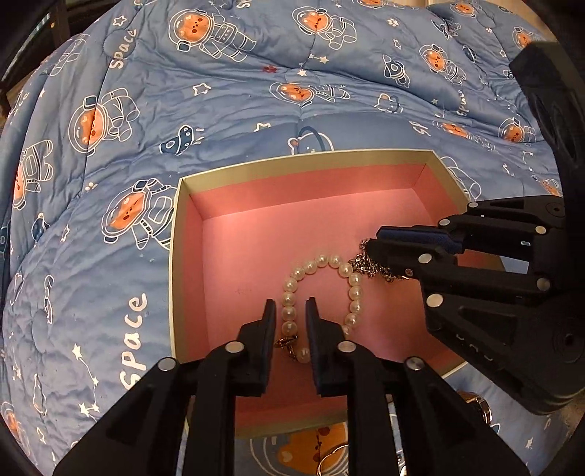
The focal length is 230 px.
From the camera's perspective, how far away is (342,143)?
19.0 cm

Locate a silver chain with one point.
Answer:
(366, 266)

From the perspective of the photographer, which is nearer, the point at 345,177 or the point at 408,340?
the point at 408,340

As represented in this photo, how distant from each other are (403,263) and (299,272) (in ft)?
0.219

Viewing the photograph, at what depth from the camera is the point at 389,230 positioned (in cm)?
13.4

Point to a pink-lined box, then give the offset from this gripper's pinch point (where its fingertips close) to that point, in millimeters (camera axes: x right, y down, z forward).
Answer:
(293, 159), offset (1, -92, 10)

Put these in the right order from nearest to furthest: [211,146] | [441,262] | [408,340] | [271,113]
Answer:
[441,262]
[408,340]
[211,146]
[271,113]

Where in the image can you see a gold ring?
(329, 458)

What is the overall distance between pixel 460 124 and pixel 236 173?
0.416m

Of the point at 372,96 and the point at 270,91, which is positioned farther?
the point at 372,96

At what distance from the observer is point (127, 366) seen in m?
0.111

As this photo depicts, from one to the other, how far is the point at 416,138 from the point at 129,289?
0.311 meters

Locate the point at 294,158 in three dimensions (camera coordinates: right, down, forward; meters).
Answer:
(0.002, -0.058, 0.141)

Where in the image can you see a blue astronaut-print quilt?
[219,110]

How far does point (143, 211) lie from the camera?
17.3 centimetres

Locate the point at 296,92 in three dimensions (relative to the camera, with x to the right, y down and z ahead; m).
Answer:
(0.006, -0.222, 0.270)

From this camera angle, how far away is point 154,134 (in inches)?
8.85

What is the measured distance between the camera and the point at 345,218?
0.173m

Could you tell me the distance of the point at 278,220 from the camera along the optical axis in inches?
6.76

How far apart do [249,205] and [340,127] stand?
121 mm

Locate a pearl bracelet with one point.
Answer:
(322, 261)

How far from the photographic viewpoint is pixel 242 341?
0.086m
